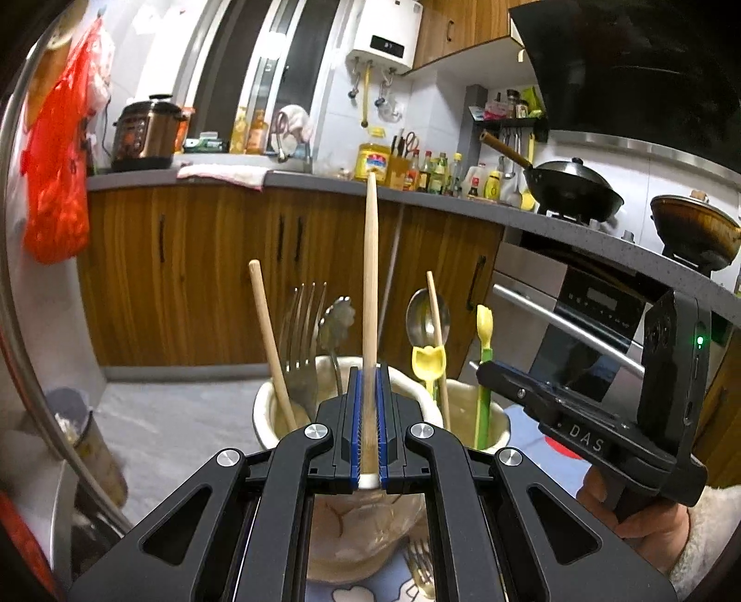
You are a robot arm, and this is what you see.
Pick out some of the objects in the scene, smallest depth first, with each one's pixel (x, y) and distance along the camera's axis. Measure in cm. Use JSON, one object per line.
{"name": "white ceramic cup", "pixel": [352, 536], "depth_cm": 9.7}
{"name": "metal fork", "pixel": [297, 348], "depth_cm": 13.2}
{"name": "metal spoon", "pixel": [336, 321], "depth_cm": 14.3}
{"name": "yellow green plastic utensil", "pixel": [429, 363], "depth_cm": 20.1}
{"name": "metal spoon", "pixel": [419, 326], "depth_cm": 20.7}
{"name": "black wok", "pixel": [572, 189], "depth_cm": 60.5}
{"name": "sauce bottle", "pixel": [255, 143], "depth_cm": 118.7}
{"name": "sauce bottle", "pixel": [426, 171], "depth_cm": 119.8}
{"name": "sauce bottle", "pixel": [412, 175], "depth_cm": 124.5}
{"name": "sauce bottle", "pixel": [437, 180], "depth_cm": 126.1}

